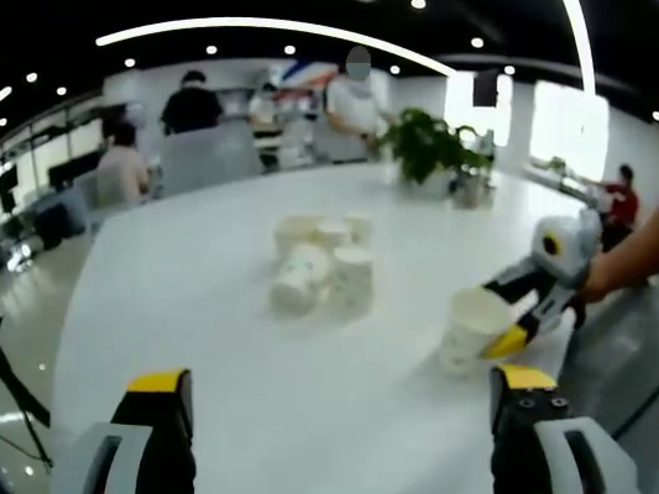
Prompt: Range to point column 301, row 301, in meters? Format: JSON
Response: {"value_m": 0.332}

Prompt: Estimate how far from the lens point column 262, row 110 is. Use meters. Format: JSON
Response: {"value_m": 3.636}

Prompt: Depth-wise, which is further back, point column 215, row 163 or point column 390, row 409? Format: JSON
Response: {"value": "point column 215, row 163"}

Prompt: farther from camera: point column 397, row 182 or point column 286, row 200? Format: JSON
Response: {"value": "point column 397, row 182"}

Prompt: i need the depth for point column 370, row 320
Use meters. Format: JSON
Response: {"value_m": 0.336}

